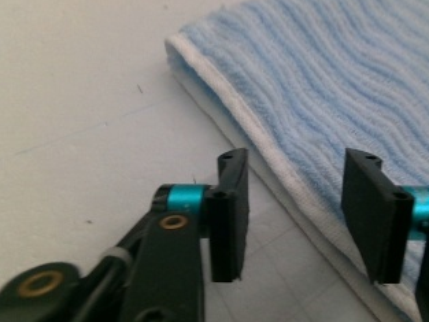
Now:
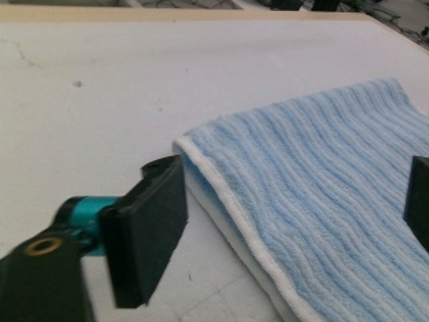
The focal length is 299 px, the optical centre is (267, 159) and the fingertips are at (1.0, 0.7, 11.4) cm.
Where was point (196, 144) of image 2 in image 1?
[193, 42]
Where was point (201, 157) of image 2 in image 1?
[199, 57]
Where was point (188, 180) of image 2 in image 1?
[187, 85]
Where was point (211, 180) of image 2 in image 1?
[212, 83]
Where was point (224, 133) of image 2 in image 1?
[226, 25]
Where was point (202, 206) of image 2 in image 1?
[204, 111]
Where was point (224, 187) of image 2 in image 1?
[228, 89]
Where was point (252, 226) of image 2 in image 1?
[267, 133]
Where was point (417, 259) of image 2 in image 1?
out of view
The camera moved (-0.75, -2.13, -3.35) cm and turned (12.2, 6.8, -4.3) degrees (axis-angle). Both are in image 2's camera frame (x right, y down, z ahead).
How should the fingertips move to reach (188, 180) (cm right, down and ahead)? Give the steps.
In image 1: (187, 85)
Lens distortion: small
With the camera's turn undone = (187, 85) rotated by (-12.2, -6.8, 4.3) degrees = (154, 141)
Shift in y = 141 - 180 = -39 px
Pixels from centre = 141 - 159 = -18 px
Depth = (focal length · move down - pixels from centre · move ahead) / shift = (299 · (-2.13) - (-18) · (-3.35)) / (-39) = (-636.87 - 60.3) / (-39) = -697.17 / (-39) = 17.9 cm
Right of the camera = (x - centre x) · depth / focal length = (188 - 267) · 17.9 / 299 = -4.7 cm
Down from the camera = (y - centre y) · depth / focal length = (180 - 159) · 17.9 / 299 = 1.3 cm
Offset = (right, down, depth) - fingertips = (-4.7, 1.3, 17.9) - (1.0, 0.7, 11.4) = (-5.7, 0.6, 6.5) cm
Between the fingers? no
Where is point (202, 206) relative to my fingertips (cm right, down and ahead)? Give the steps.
In image 1: (204, 111)
Lens distortion: small
With the camera's turn undone = (204, 111) rotated by (-12.2, -6.8, 4.3) degrees = (168, 169)
Shift in y = 169 - 206 = -37 px
Pixels from centre = 169 - 159 = 10 px
Depth = (focal length · move down - pixels from centre · move ahead) / shift = (299 · (-2.13) - 10 · (-3.35)) / (-37) = (-636.87 - (-33.5)) / (-37) = -603.37 / (-37) = 16.3 cm
Right of the camera = (x - centre x) · depth / focal length = (202 - 267) · 16.3 / 299 = -3.5 cm
Down from the camera = (y - centre y) · depth / focal length = (206 - 159) · 16.3 / 299 = 2.6 cm
Offset = (right, down, depth) - fingertips = (-3.5, 2.6, 16.3) - (1.0, 0.7, 11.4) = (-4.5, 1.9, 4.9) cm
Between the fingers? no
